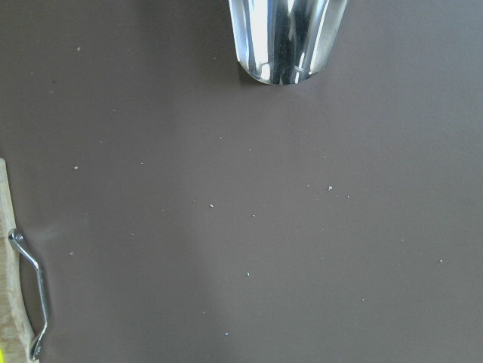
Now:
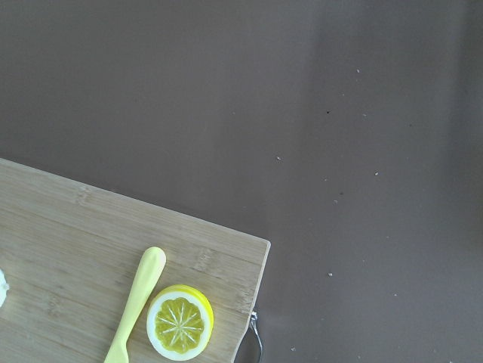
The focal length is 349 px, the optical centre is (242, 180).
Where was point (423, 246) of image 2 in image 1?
[148, 106]
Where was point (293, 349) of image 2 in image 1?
[71, 252]
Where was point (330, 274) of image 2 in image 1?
[76, 167]
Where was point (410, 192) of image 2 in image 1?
[117, 56]
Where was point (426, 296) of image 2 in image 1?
[169, 153]
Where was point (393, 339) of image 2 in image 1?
[156, 205]
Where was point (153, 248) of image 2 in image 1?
out of view
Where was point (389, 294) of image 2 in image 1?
[137, 165]
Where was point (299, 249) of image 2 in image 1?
[37, 154]
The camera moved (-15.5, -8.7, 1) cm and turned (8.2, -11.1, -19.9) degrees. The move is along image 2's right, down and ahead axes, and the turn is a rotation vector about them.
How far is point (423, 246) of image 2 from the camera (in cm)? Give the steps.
Match in image 1: (148, 106)
Lens distortion: small
Corrected for the turn = (148, 106) rotated by (-8.2, 11.1, 19.9) degrees = (239, 143)
Disparity in x = 239 - 423 = -184 px
Pixels from centre = 239 - 242 = -3 px
Depth = (focal length * move right - pixels from centre * move ahead) / disparity = (349 * (-15.5) - (-3) * 1) / (-184) = (-5409.5 - (-3)) / (-184) = -5406.5 / (-184) = 29.4 cm
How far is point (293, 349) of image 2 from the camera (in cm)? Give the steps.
Match in image 1: (71, 252)
Lens distortion: small
Corrected for the turn = (71, 252) rotated by (-8.2, 11.1, 19.9) degrees = (123, 248)
Disparity in x = 123 - 293 = -170 px
Pixels from centre = 123 - 242 = -119 px
Depth = (focal length * move right - pixels from centre * move ahead) / disparity = (349 * (-15.5) - (-119) * 1) / (-170) = (-5409.5 - (-119)) / (-170) = -5290.5 / (-170) = 31.1 cm
